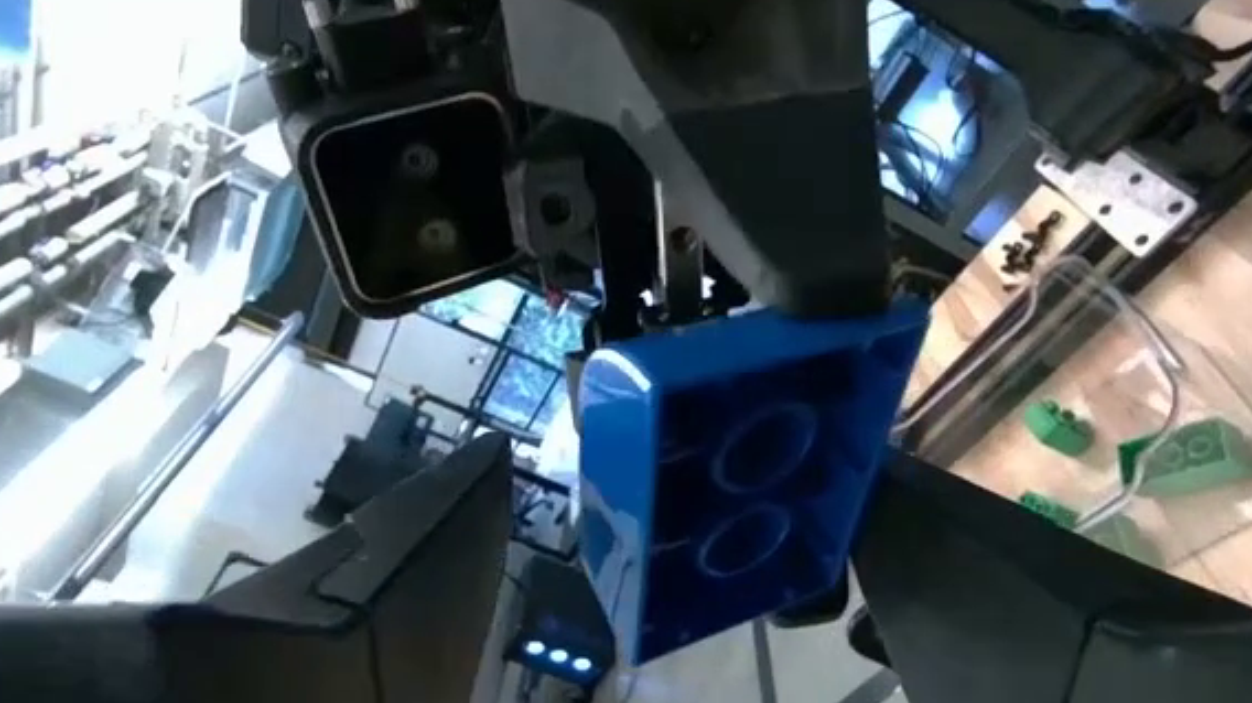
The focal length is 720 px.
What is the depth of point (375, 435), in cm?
424.9
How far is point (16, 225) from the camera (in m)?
3.23
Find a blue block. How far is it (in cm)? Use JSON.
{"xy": [741, 404], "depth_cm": 7.5}
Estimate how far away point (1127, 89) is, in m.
0.46
